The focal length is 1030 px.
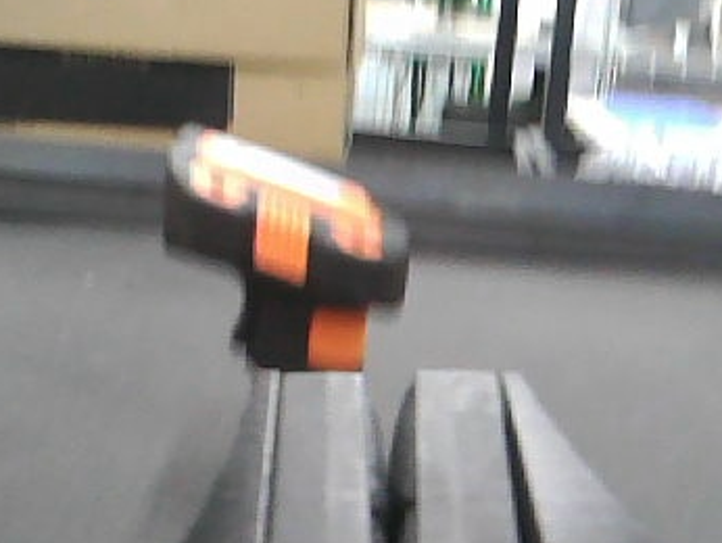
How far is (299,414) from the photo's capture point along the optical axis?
104mm

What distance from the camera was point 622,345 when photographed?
77.2 centimetres

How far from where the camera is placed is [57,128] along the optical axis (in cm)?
103.3

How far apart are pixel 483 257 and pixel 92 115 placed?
1.349 ft

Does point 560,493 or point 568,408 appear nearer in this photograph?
point 560,493

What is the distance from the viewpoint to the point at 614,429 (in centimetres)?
63.2

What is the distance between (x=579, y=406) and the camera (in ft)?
2.17

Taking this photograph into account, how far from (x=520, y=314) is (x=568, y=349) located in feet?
0.26

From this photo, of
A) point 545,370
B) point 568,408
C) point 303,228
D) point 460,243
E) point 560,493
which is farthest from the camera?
point 460,243

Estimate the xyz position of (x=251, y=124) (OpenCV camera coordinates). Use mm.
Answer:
(-110, -147, 1025)

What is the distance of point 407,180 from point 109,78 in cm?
31.3

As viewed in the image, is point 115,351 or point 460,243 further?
point 460,243

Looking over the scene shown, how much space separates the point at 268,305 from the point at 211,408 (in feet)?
0.73

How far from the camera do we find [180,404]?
0.63 meters

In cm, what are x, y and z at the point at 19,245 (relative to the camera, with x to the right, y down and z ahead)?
(-30.3, -2.4, 93.2)

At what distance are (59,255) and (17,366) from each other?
25.7cm

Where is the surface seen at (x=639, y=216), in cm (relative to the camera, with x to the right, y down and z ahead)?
(26.1, -5.2, 96.3)

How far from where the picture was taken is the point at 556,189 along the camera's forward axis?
980 mm

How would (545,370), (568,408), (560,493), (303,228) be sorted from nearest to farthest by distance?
1. (560,493)
2. (303,228)
3. (568,408)
4. (545,370)

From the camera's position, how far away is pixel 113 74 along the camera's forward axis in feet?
3.33

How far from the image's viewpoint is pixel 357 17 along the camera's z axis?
1.00 meters

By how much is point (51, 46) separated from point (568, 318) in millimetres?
566

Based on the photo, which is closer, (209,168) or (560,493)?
(560,493)
